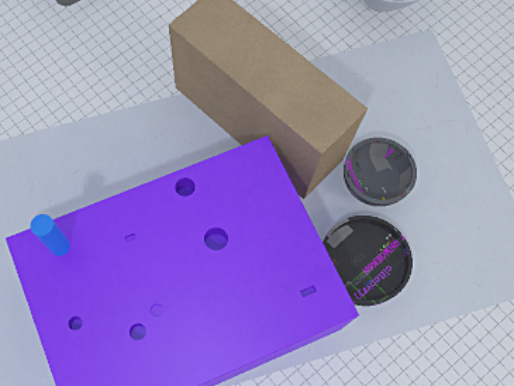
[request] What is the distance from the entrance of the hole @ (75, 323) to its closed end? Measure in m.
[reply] 0.010
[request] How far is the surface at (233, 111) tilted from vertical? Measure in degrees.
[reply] 0
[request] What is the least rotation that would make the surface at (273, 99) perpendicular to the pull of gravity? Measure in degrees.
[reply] 1
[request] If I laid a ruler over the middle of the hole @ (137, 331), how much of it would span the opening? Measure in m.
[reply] 0.011
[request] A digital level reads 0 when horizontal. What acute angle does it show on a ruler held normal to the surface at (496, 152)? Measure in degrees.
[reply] 88
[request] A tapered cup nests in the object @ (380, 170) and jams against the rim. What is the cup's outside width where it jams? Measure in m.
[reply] 0.051
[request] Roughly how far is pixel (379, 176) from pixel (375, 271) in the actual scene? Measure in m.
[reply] 0.080
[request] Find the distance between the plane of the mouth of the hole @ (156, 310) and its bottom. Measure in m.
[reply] 0.003
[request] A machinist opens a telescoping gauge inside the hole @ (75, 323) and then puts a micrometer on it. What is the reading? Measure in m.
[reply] 0.010
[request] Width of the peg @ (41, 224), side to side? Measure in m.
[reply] 0.014
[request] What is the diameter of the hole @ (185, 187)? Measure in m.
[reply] 0.015
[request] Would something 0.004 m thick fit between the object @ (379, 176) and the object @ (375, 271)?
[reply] Yep
